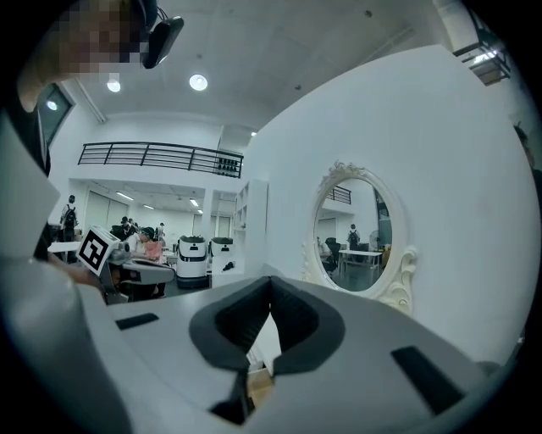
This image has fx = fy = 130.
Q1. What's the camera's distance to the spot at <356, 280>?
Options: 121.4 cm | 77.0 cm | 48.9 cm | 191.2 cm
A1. 48.9 cm

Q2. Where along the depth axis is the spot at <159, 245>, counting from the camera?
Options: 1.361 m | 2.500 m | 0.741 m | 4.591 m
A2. 2.500 m

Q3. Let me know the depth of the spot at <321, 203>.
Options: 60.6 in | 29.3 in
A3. 29.3 in

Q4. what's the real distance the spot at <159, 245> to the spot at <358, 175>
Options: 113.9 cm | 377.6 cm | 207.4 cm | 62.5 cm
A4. 377.6 cm

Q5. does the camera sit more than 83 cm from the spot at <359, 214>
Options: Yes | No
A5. No

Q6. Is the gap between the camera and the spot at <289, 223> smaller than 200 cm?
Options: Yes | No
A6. Yes

